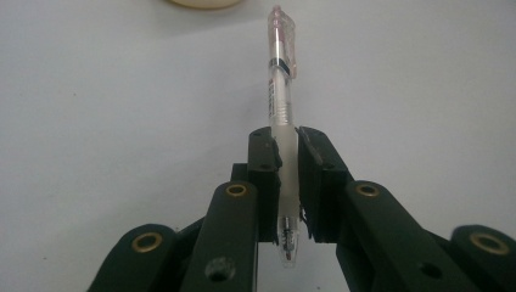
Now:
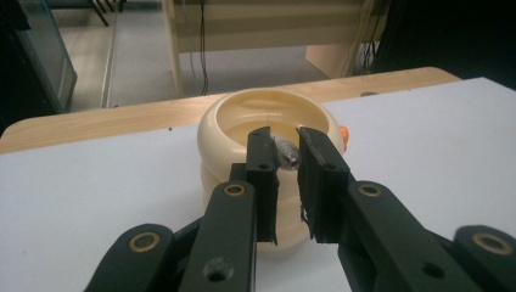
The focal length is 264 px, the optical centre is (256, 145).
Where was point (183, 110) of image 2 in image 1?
out of view
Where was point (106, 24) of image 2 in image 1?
out of view
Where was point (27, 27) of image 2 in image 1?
out of view
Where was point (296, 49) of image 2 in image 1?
out of view
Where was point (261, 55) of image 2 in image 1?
out of view
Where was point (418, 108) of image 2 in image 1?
out of view
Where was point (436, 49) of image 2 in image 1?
out of view
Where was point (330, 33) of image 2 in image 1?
out of view
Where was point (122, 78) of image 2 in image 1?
out of view
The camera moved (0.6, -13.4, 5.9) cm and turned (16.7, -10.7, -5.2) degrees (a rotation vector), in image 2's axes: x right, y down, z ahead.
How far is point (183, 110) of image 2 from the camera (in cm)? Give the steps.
Match in image 1: out of view, so can't triangulate
Depth ≈ 39.5 cm
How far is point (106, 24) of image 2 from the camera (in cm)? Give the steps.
Match in image 1: out of view, so can't triangulate
Depth ≈ 246.8 cm
